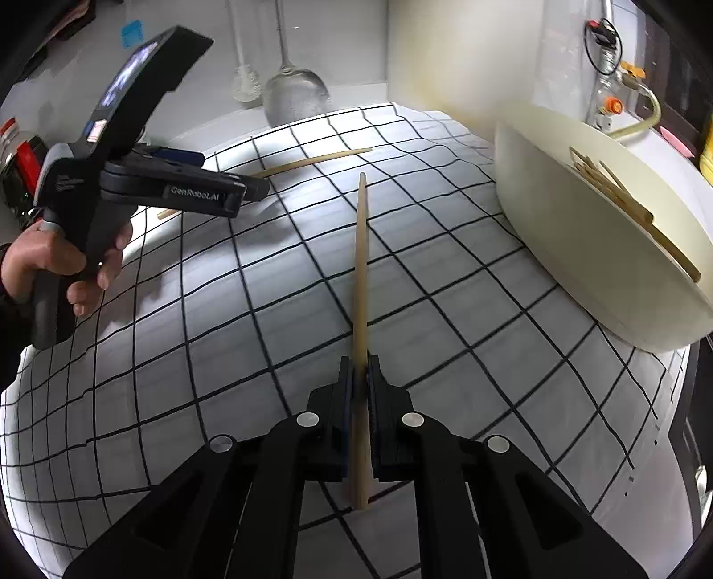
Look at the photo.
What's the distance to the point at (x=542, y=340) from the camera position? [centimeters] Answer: 13 cm
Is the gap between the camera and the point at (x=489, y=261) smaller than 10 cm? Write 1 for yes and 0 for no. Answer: 0
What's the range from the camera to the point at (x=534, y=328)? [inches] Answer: 5 in
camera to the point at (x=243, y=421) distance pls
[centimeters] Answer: 12 cm
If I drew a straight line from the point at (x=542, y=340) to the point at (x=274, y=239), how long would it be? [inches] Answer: 7 in
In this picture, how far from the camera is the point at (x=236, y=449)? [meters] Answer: 0.06 m
